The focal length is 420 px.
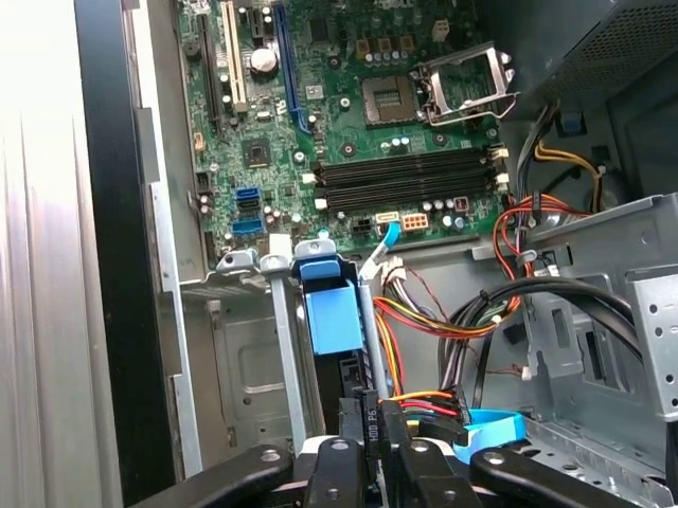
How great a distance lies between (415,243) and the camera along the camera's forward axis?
13.17 inches

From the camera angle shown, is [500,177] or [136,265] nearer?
[136,265]

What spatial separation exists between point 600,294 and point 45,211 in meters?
0.395

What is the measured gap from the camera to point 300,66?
343mm

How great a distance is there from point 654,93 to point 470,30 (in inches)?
5.88

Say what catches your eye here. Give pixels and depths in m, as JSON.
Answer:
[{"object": "disk", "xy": [334, 316], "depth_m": 0.176}, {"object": "motherboard", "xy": [350, 116], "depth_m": 0.339}]

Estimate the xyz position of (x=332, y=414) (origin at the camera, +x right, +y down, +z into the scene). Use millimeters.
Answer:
(-3, 65, 176)

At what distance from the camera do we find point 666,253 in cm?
20.1

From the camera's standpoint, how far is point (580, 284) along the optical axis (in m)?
0.242

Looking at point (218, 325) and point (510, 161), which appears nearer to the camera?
point (218, 325)

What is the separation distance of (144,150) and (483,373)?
0.285 m

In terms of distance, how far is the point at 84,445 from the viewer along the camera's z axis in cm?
31.1

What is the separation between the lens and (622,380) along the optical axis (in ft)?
0.830

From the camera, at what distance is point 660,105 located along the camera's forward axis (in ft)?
1.026

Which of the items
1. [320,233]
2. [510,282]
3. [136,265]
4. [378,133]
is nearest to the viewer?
[136,265]

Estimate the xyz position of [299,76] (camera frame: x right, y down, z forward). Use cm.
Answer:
(-3.2, -14.9, 34.2)

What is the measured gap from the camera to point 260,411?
0.318 metres

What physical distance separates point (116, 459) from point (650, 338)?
350 millimetres
